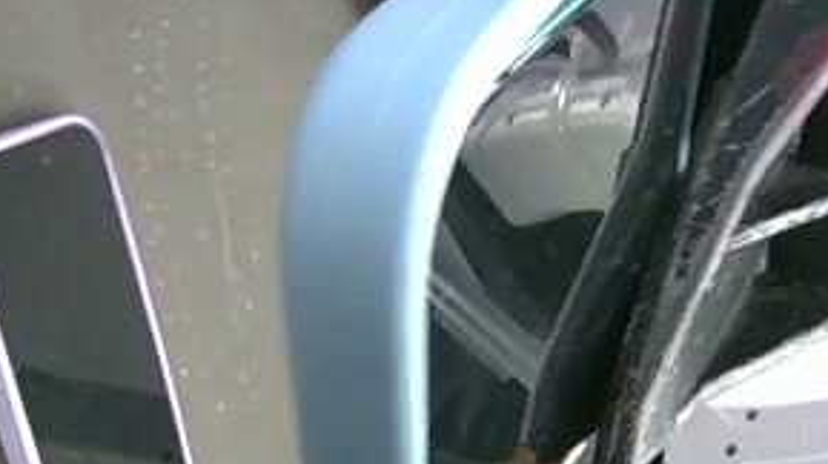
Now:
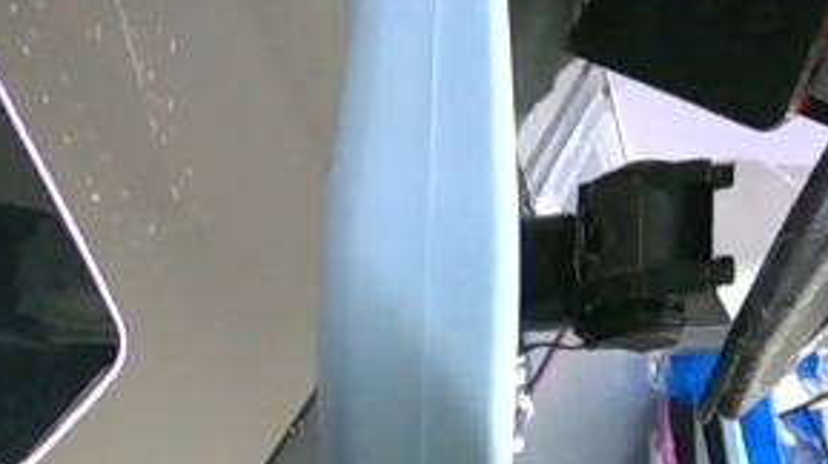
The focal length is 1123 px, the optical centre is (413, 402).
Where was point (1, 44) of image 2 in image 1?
[137, 233]
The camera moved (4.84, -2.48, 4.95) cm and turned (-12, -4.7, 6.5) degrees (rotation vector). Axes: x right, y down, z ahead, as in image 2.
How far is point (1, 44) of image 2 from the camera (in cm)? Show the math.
Same point in image 1: (137, 233)
Lens distortion: small
Without the rotation = (137, 233) rotated by (12, 4.7, -6.5) degrees = (190, 16)
Shift in x = 190 - 1 = 189 px
Pixels from centre = 190 - 413 = -223 px
Depth = (focal length · move right - pixels from centre · move ahead) / shift = (1123 · 4.84 - (-223) · 4.95) / 189 = (5435.32 - (-1103.85)) / 189 = 6539.17 / 189 = 34.6 cm
